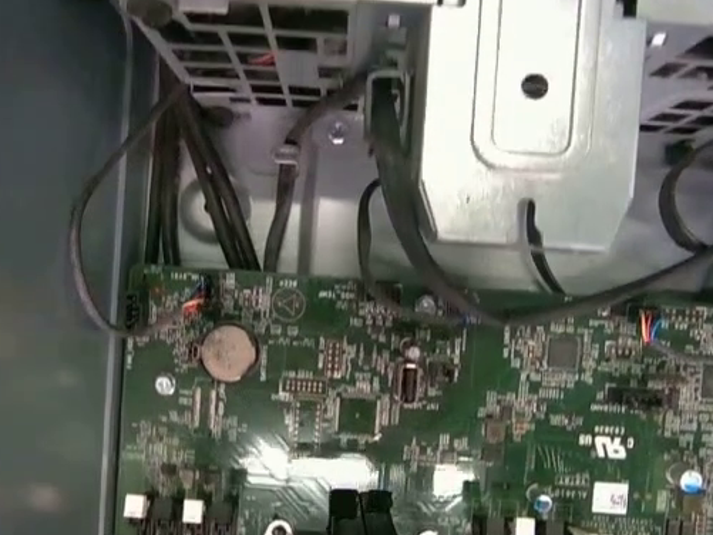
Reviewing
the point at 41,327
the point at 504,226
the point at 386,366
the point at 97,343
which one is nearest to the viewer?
the point at 504,226

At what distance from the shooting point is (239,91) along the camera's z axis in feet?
0.651

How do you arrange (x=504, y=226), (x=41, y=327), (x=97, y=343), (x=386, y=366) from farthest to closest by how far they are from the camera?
(x=386, y=366) > (x=97, y=343) > (x=41, y=327) > (x=504, y=226)

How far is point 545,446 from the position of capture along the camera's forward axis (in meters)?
0.209

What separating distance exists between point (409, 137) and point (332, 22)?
35 mm

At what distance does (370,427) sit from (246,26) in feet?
0.458

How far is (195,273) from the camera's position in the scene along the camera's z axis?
206 mm

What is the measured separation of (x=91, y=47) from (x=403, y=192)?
11.1 cm

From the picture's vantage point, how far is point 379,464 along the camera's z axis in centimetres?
20.7

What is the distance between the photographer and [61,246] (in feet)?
0.520

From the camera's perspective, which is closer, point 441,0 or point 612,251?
point 441,0

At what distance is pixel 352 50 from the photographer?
0.519ft

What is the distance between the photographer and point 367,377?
8.18 inches

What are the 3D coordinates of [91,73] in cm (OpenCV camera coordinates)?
(-8.2, -6.0, 17.3)

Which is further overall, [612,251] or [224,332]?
[612,251]

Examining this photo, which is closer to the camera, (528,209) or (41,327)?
(528,209)

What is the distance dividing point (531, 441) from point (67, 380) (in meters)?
0.162

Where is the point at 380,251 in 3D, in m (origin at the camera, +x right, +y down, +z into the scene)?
(0.009, -0.006, 0.222)

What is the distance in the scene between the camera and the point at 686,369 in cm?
21.1

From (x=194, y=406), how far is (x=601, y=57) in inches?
6.64

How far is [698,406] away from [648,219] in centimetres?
7.2

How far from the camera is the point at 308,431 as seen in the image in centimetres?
20.6

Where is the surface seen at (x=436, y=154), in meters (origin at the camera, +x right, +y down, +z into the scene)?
(0.018, -0.025, 0.128)
